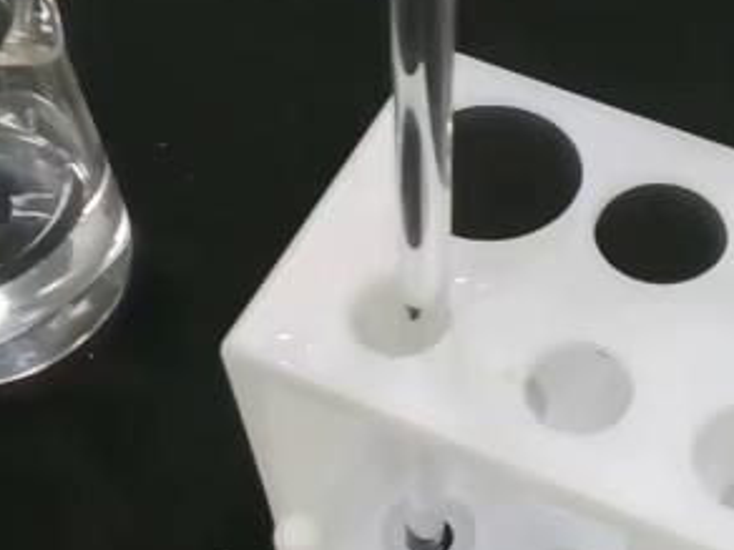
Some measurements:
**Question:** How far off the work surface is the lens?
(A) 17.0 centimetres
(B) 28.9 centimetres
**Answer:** (B)

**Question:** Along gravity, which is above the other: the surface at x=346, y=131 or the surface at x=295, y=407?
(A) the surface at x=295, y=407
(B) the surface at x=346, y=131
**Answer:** (A)

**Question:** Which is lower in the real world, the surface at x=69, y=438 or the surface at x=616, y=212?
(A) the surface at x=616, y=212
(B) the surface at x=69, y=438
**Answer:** (B)

